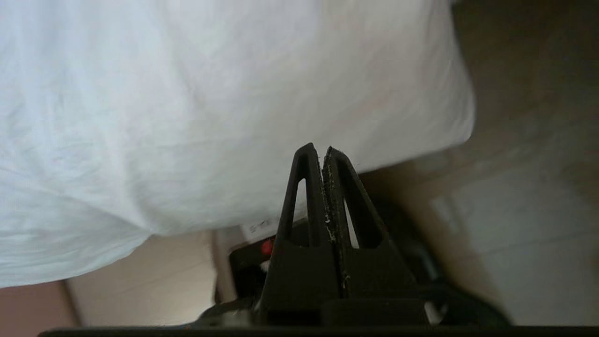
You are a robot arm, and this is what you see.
The z-distance from the camera to the point at (557, 162) is 59.2 centimeters.
Out of the point at (212, 85) and the point at (428, 223), closest to the camera is the point at (212, 85).
The photo places the point at (375, 142) at a depth of 23.9 centimeters.
A string stretched from the point at (40, 194) to the point at (332, 120) would measure 51.5 centimeters.
The distance between the camera and the point at (332, 120) comes out to 21.4 centimeters.
Between the point at (93, 42) and the point at (40, 194), the nearer to the camera turns out to be the point at (93, 42).
